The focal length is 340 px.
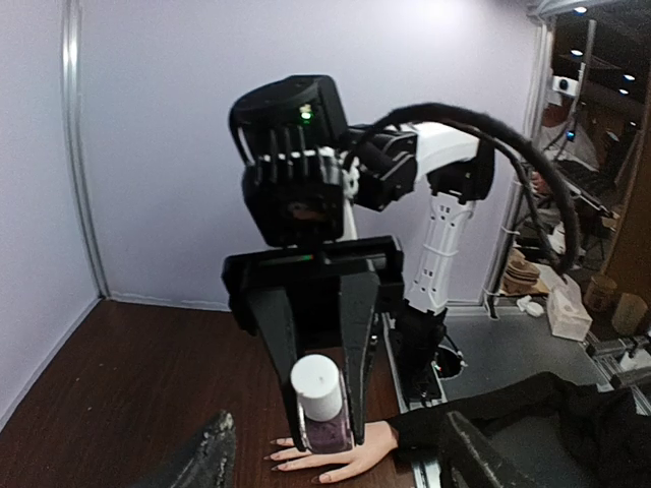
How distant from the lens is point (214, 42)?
559mm

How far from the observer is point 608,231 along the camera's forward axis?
3.39 meters

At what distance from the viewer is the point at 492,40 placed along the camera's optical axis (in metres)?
0.56

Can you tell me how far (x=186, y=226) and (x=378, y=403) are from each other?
545 mm

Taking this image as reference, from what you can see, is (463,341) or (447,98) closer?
(447,98)

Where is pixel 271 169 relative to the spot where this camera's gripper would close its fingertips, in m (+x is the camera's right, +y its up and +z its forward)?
(-0.022, 0.082, 0.018)

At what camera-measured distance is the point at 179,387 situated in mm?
537

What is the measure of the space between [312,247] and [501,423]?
19.78 inches

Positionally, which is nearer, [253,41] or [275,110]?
[275,110]

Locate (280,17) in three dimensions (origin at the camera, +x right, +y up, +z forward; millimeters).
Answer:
(-105, 454, 545)

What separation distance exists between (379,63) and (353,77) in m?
0.06

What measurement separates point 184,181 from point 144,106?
0.19 meters

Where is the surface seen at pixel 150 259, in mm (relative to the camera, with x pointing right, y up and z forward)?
(-448, -13, 750)

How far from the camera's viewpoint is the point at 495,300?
826 millimetres

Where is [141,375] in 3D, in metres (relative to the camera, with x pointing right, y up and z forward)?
(-0.361, -0.227, 0.545)

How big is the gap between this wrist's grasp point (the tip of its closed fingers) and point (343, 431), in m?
0.04

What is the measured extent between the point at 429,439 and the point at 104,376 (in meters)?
0.58

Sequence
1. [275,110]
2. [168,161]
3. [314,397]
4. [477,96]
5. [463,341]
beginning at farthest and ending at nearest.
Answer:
[463,341] > [168,161] > [477,96] > [275,110] > [314,397]

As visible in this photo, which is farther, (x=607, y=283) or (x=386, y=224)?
(x=607, y=283)

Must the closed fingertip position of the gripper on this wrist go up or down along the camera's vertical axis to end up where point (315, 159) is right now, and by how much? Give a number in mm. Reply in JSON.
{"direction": "up", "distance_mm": 85}

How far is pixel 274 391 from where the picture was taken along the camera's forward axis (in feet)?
1.83

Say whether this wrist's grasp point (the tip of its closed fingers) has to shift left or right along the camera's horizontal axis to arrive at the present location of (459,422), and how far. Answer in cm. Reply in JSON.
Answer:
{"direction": "right", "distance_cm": 3.3}

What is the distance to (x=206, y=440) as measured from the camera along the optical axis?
72 mm

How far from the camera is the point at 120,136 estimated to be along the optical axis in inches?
24.72

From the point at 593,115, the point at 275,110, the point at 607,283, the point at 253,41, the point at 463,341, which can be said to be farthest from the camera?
the point at 593,115

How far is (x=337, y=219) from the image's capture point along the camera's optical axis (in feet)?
0.47

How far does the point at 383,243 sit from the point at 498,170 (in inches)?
24.93
